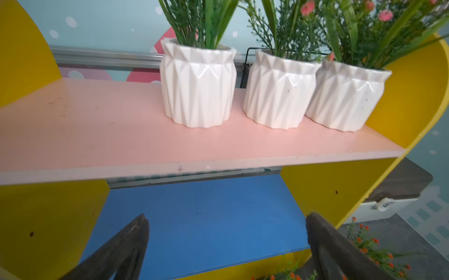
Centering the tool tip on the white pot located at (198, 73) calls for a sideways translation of 2.8 centimetres left.
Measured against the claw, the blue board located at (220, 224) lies left.
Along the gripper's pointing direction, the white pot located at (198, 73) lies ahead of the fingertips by 10.9 centimetres.
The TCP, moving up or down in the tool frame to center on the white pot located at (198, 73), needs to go 6.9 centimetres up.
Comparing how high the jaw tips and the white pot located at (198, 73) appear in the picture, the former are lower.
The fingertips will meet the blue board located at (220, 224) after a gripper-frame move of 1.4 centimetres left, 25.0 centimetres down and 17.7 centimetres forward.
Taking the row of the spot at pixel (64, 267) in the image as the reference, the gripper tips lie above it.
